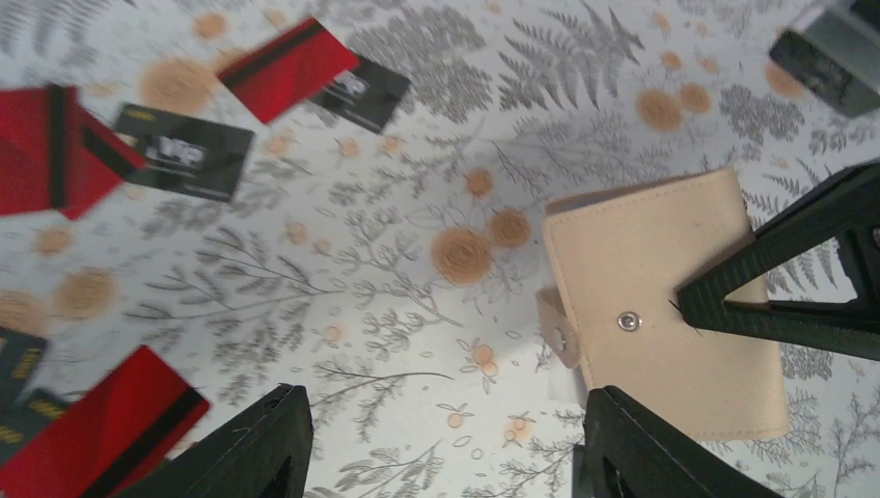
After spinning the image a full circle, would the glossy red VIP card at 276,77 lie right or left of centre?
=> left
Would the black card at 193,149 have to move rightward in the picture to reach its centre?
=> yes
